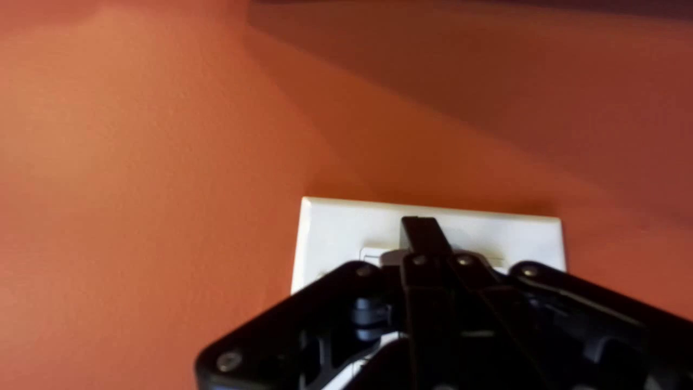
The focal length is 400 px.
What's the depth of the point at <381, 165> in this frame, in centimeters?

around 19.6 centimeters

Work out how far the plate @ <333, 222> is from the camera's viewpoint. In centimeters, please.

around 18.2 centimeters

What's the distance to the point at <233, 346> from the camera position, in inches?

around 3.5 inches

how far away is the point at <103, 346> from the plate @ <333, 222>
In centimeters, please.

around 10.9 centimeters

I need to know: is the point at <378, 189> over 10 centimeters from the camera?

yes

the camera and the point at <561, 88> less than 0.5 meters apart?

yes

